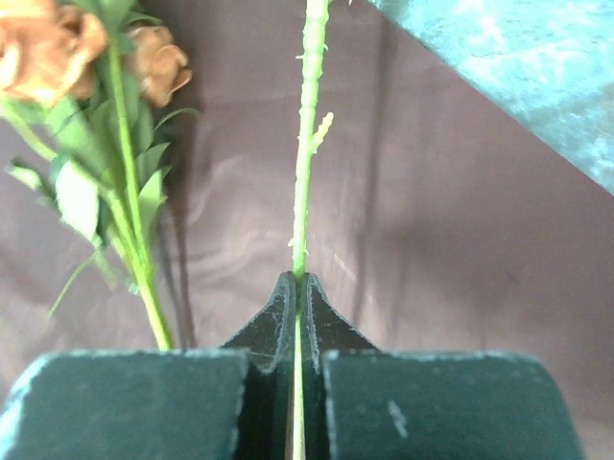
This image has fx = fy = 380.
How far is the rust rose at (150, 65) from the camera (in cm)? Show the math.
True span ≈ 2.7 cm
Edges: (133, 75), (179, 49)
Apparent span = √((179 - 133)² + (75 - 49)²) = 53 px
Depth = focal length × true span / apparent span = 380 × 2.7 / 53 = 19.4 cm
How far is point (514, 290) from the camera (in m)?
0.163
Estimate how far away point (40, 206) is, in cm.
25.7
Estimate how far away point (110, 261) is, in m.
0.243
